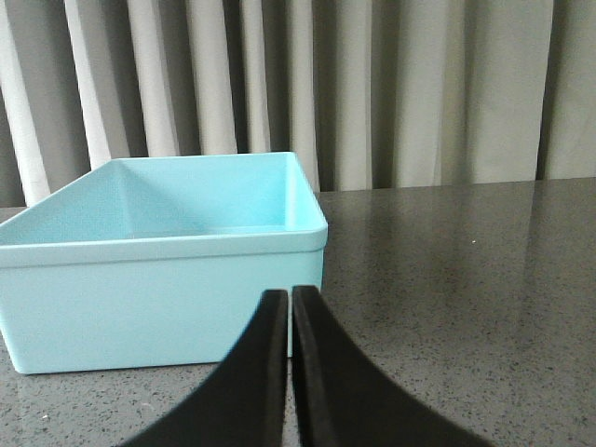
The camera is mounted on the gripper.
Camera distance of pixel (553, 182)? Answer: 77.8 centimeters
What's the range from the camera to pixel (302, 312)? Answer: 9.9 centimeters
Find the distance between pixel (562, 269) and the camera. Answer: 47.1 centimeters
Pixel (59, 56) is how far from the camera? Answer: 71.4 centimeters
Tell me the distance between pixel (302, 312) and pixel (59, 56). Answer: 76.1 centimeters
